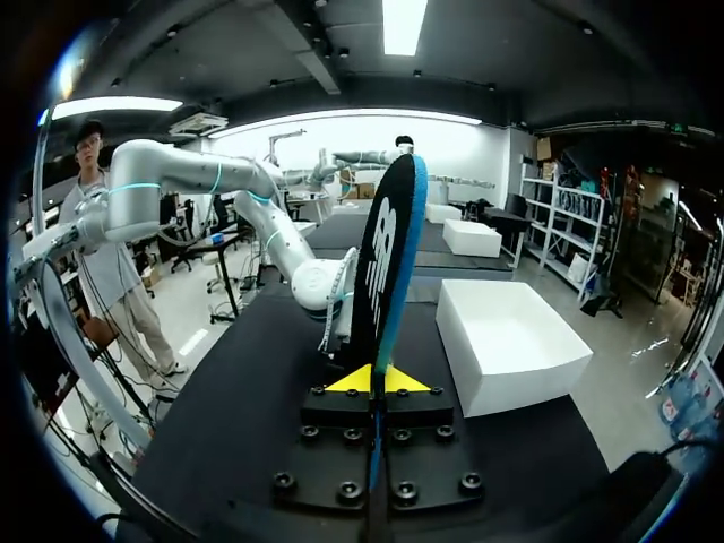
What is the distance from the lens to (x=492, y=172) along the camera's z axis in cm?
403.9

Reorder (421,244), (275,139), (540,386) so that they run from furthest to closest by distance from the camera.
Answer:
(275,139), (421,244), (540,386)

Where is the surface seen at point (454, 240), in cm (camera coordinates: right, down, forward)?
(45.4, -23.0, 137.9)

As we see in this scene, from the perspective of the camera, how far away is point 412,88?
136.78 inches

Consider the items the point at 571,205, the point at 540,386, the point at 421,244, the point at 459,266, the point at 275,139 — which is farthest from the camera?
the point at 571,205

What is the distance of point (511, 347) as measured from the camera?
40.5 centimetres

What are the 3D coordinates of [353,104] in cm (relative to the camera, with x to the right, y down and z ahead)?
(-49.8, -336.7, 369.6)

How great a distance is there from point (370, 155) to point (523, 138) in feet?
14.21

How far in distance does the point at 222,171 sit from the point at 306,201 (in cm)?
401.0

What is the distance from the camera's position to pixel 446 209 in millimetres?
2220

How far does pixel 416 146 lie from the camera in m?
3.99

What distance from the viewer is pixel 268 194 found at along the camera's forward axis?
0.58 meters

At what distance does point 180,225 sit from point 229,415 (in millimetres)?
4102

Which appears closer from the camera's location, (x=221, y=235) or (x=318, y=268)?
(x=318, y=268)

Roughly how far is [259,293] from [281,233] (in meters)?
0.45

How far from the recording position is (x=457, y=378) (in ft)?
1.59

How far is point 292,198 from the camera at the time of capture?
417.5 cm

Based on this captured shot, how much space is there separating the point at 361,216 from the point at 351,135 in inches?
106.83

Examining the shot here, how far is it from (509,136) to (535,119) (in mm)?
740

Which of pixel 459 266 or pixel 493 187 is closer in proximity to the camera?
pixel 459 266

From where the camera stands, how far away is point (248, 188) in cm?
53.4

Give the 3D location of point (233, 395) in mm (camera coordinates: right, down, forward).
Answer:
(-337, 271, 427)

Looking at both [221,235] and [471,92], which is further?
[471,92]
